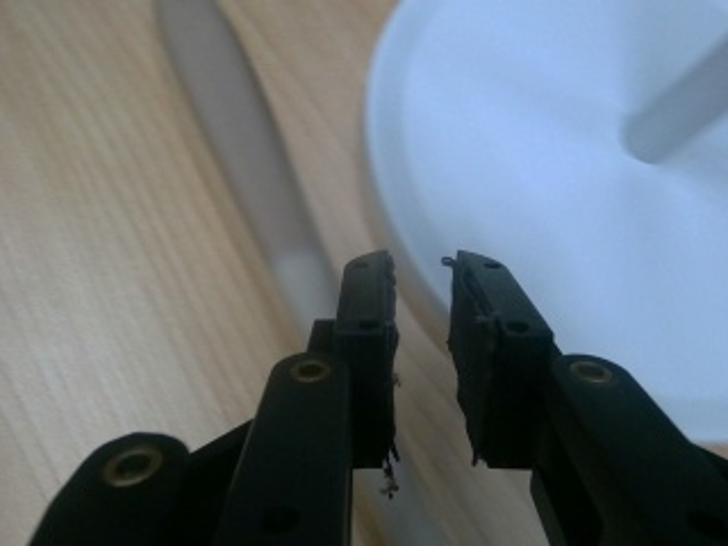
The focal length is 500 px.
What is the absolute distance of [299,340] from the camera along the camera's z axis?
15.1 centimetres

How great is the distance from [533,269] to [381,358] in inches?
3.99

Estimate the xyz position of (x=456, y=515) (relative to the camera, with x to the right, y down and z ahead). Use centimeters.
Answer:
(2.7, 7.0, 14.2)

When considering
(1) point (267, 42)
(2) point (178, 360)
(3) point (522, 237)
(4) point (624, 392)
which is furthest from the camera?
(1) point (267, 42)

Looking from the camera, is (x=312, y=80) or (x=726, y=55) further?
(x=312, y=80)

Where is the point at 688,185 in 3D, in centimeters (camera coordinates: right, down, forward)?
(12.1, -3.3, 18.2)

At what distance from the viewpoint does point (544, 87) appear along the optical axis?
0.187 metres

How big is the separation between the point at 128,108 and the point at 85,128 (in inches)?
0.60

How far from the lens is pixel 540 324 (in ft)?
0.249

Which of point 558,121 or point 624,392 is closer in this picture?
point 624,392

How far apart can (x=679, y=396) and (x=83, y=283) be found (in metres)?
0.187

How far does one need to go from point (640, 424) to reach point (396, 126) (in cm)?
13.1

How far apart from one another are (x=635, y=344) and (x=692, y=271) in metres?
0.038

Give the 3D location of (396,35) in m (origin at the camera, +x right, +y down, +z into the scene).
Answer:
(0.012, -0.087, 0.181)

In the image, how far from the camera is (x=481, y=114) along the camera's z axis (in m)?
0.178

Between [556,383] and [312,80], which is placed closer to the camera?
[556,383]

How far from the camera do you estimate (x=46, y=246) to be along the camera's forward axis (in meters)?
0.149

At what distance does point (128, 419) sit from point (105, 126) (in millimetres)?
96

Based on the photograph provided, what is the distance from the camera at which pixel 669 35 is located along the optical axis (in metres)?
0.207

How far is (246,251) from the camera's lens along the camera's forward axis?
6.22 inches

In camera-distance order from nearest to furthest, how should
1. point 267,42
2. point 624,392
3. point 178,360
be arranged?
point 624,392, point 178,360, point 267,42

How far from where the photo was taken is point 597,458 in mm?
56

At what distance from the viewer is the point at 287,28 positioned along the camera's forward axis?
0.189m
